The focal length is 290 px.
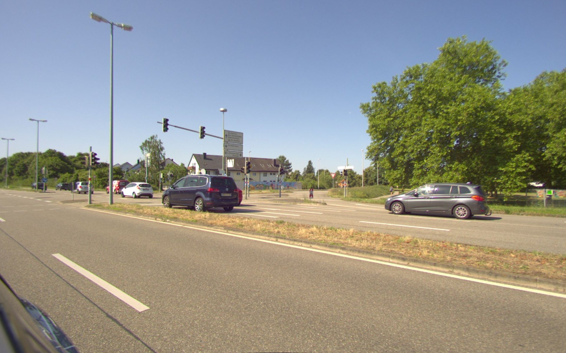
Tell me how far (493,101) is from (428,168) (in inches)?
327

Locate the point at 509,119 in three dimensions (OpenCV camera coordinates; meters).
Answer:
(20.21, -4.75, 25.78)

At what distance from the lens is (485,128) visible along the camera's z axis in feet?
78.8

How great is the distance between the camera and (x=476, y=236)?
25.4ft

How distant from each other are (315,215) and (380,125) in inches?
755

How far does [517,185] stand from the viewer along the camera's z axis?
2467 centimetres

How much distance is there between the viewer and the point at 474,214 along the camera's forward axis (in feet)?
41.1

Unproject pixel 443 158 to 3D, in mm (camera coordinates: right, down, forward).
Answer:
(14441, -1493, 25811)

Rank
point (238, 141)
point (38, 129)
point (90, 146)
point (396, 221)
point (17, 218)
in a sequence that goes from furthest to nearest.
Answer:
point (38, 129) → point (238, 141) → point (90, 146) → point (17, 218) → point (396, 221)

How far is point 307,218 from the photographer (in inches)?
462

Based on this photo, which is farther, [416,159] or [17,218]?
[416,159]

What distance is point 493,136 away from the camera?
26190 millimetres

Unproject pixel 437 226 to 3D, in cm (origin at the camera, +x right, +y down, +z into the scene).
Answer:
(533, 165, 986)

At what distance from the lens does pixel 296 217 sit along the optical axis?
1174 centimetres

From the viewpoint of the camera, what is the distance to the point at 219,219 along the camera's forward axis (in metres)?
10.0

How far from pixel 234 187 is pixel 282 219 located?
374 cm

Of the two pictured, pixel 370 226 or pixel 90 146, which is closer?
pixel 370 226

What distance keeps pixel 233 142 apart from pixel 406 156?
17.2 metres

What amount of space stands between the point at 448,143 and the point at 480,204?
52.8 feet

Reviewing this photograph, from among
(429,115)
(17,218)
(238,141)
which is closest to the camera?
(17,218)

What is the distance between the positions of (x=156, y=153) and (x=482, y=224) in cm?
6908

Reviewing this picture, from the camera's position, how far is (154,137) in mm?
68980

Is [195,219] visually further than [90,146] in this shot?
No
